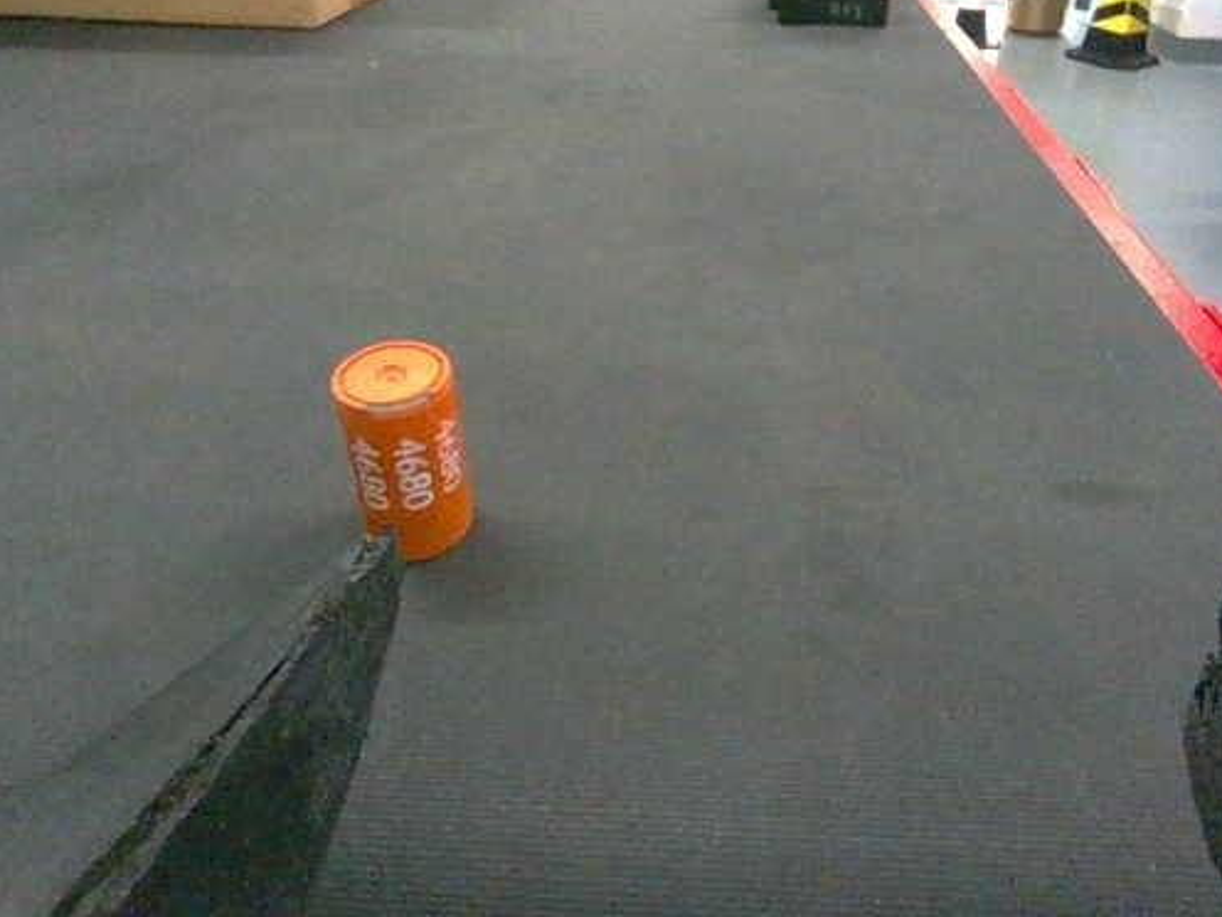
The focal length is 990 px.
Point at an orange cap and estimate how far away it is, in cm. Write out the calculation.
Position in the image: (405, 449)
Edges: (382, 341), (434, 557)
Size in pixels = √((434 − 382)² + (557 − 341)²) = 222 px
Physical size ≈ 9.2 cm
Distance = focal length × physical size / size in pixels = 990 × 9.2 / 222 = 41.0 cm
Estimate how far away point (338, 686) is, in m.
0.088
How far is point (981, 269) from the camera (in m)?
0.674
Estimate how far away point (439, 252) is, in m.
0.674
